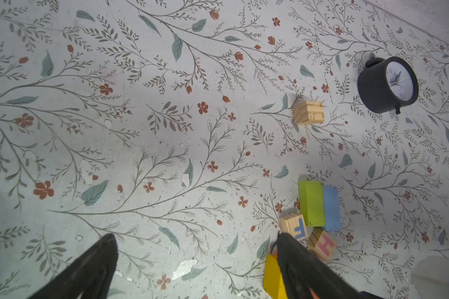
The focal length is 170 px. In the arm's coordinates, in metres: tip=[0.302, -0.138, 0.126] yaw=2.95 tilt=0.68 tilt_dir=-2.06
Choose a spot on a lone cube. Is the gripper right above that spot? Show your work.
Lone cube: pixel (308, 112)
Where the gripper would land: (174, 208)
Gap right in the image ≈ 0.193 m
Gap up in the image ≈ 0.124 m
Image right, in the arm's axes = (cos(yaw), sin(yaw)) = (cos(2.95), sin(2.95)) = (-0.982, 0.190)
Image up, in the arm's axes = (-sin(yaw), cos(yaw)) = (-0.190, -0.982)
Move = gap right * image right + gap up * image up = 0.193 * (-0.982, 0.190) + 0.124 * (-0.190, -0.982) = (-0.213, -0.085) m
Target = tip + move = (0.302, -0.138) + (-0.213, -0.085) = (0.089, -0.223) m
Length of the move = sqrt((-0.213)^2 + (-0.085)^2) = 0.229 m
Lined up (within 0.02 m)? 0.229 >= 0.02, so no
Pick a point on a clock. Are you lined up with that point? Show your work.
Clock: pixel (374, 86)
Where the gripper would land: (174, 208)
Gap right in the image ≈ 0.348 m
Gap up in the image ≈ 0.184 m
Image right, in the arm's axes = (cos(yaw), sin(yaw)) = (cos(2.95), sin(2.95)) = (-0.982, 0.190)
Image up, in the arm's axes = (-sin(yaw), cos(yaw)) = (-0.190, -0.982)
Move = gap right * image right + gap up * image up = 0.348 * (-0.982, 0.190) + 0.184 * (-0.190, -0.982) = (-0.377, -0.115) m
Target = tip + move = (0.302, -0.138) + (-0.377, -0.115) = (-0.075, -0.253) m
Length of the move = sqrt((-0.377)^2 + (-0.115)^2) = 0.394 m
Lined up (within 0.02 m)? 0.394 >= 0.02, so no
